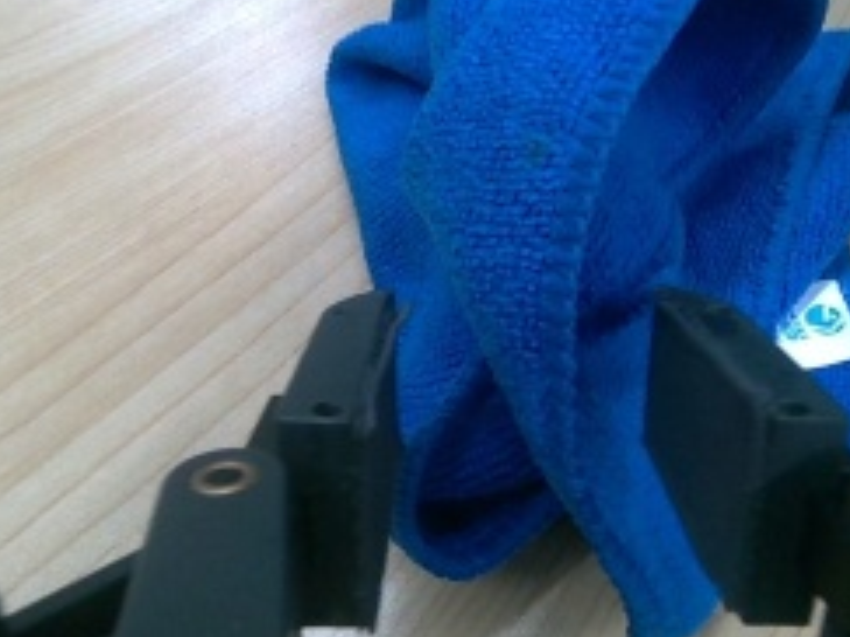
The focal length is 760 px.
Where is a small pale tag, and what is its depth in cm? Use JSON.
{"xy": [816, 334], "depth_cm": 16.0}
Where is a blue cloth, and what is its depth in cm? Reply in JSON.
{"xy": [736, 106], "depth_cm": 14.0}
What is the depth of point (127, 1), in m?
0.234
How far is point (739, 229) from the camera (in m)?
0.157
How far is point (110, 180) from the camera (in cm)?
19.2
